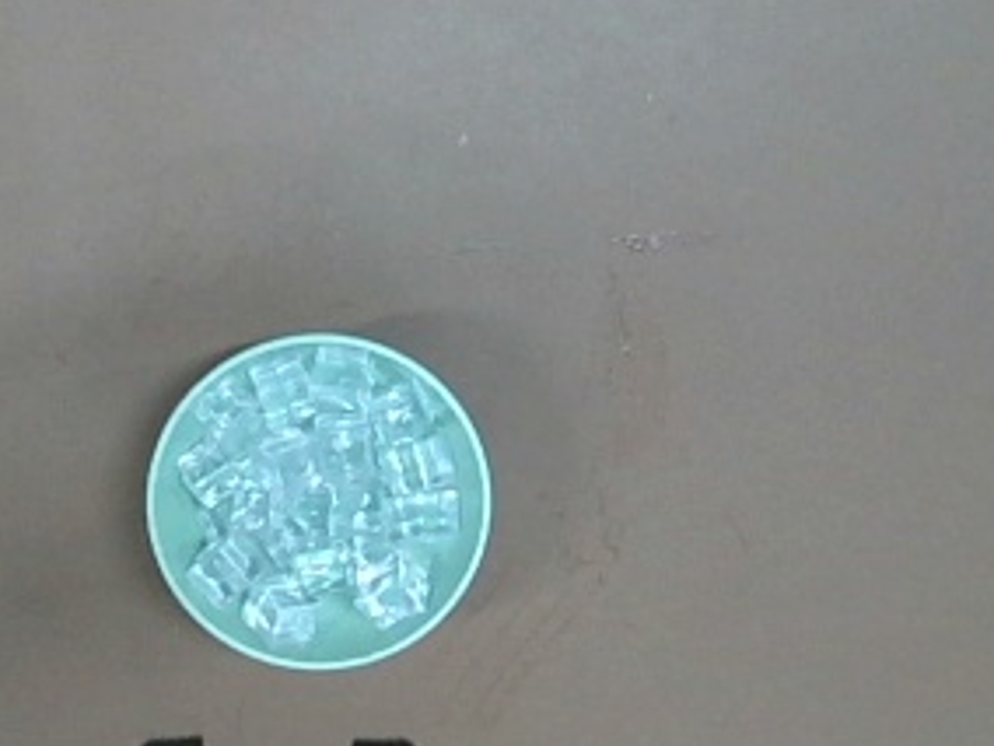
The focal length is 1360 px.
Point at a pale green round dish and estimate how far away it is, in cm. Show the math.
Pixel: (344, 646)
Edge pixels: (148, 502), (491, 502)
Size in the image = 491 - 148 = 343 px
Actual size ≈ 13.5 cm
Distance = focal length · actual size / size in the image = 1360 · 13.5 / 343 = 53.5 cm
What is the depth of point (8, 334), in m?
0.570
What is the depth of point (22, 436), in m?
0.576
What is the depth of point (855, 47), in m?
0.562
